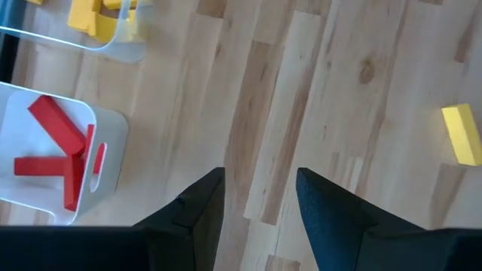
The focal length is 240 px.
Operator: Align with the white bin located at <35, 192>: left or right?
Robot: left
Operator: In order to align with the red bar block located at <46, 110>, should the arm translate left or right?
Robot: left
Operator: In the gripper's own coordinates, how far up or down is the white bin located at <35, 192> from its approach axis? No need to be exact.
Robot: down: 119 mm
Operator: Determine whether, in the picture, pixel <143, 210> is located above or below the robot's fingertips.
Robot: below
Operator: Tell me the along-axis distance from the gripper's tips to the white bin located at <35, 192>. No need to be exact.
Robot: 174 mm
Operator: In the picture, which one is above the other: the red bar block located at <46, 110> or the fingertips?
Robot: the red bar block located at <46, 110>
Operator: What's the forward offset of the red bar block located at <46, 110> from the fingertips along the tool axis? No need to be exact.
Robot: 217 mm
